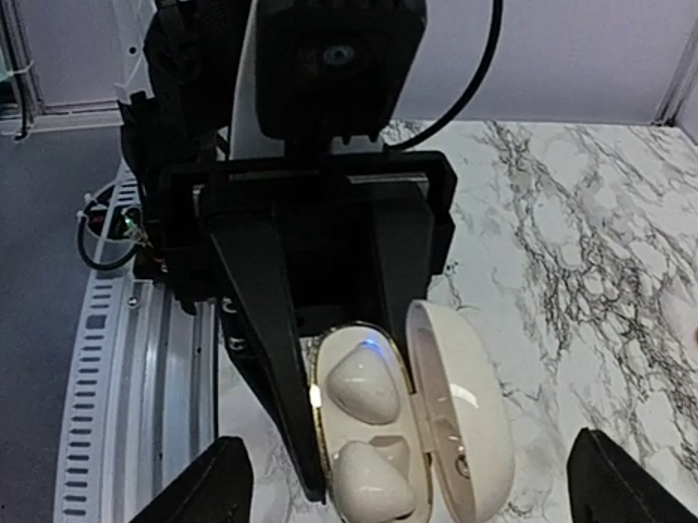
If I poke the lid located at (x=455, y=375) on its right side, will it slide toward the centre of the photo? yes
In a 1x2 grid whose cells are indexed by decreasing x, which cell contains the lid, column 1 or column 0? column 0
